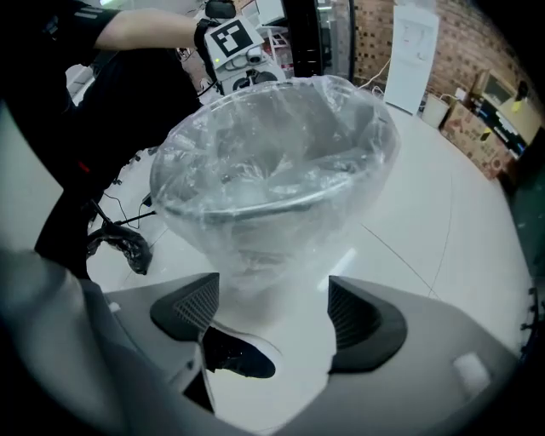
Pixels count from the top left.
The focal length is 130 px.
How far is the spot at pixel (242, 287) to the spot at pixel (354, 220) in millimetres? 365 mm
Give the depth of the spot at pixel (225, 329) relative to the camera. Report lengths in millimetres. 258 mm
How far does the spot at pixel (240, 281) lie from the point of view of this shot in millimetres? 319 mm
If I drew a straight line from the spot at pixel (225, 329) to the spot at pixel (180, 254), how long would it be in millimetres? 294 mm
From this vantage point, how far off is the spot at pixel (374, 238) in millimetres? 296 mm
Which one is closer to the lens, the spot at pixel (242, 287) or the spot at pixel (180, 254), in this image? the spot at pixel (242, 287)
